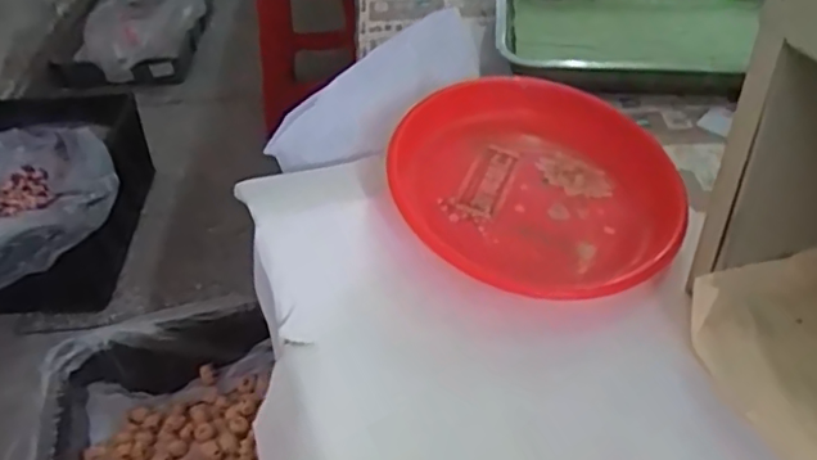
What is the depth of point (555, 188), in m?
0.56
